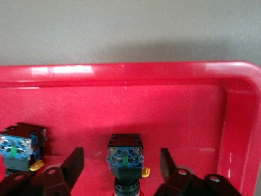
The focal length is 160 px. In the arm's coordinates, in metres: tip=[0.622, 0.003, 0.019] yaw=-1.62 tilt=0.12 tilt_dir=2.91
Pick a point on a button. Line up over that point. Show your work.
Button: at (124, 153)
Where the gripper would land: (121, 159)
Error right in the picture ≈ 0.004 m
Error up in the picture ≈ 0.012 m
Picture right, in the arm's axes = (cos(yaw), sin(yaw)) = (cos(-1.62), sin(-1.62)) = (-0.049, -0.999)
Picture up, in the arm's axes = (-sin(yaw), cos(yaw)) = (0.999, -0.049)
Move = error right · picture right + error up · picture up = 0.004 · (-0.049, -0.999) + 0.012 · (0.999, -0.049) = (0.012, -0.005) m
New position = tip + move = (0.622, 0.003) + (0.012, -0.005) = (0.634, -0.002) m
Length of the move = √(0.012² + (-0.005)²) = 0.013 m
Lined up before the move (within 0.02 m)? 0.013 < 0.02, so yes
